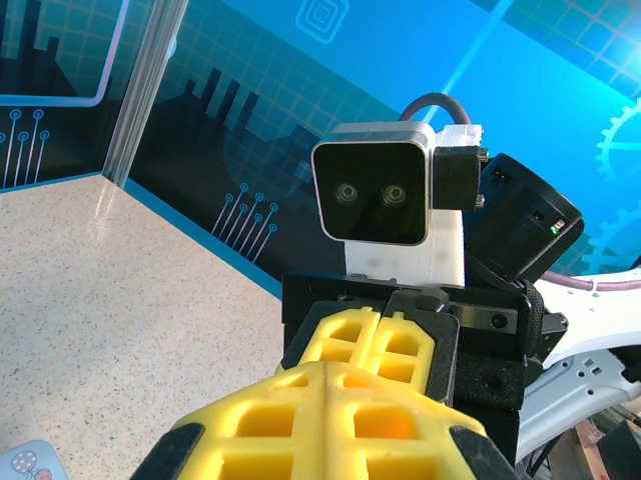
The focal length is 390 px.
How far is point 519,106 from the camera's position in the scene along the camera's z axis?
2.038 ft

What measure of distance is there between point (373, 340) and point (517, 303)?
6.5cm

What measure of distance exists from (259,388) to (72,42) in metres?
0.74

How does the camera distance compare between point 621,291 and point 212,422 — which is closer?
point 212,422

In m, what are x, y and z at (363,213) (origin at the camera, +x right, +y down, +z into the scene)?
(0.017, -0.010, 0.152)

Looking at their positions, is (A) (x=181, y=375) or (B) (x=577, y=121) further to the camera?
(B) (x=577, y=121)

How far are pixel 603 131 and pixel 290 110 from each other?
1.695 ft

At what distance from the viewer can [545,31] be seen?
0.58m

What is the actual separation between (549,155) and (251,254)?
587mm

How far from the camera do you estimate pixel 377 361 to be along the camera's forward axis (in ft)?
0.39

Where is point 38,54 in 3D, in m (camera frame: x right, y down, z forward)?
(-0.418, -0.275, 0.573)

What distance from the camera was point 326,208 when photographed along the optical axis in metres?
0.16

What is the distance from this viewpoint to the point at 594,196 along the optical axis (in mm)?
632

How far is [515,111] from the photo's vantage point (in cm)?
62.5

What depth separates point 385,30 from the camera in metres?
0.64

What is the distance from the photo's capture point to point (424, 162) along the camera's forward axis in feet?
0.44

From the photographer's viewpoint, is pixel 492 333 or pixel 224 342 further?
pixel 224 342

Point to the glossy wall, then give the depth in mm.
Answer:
[501,70], 613 mm
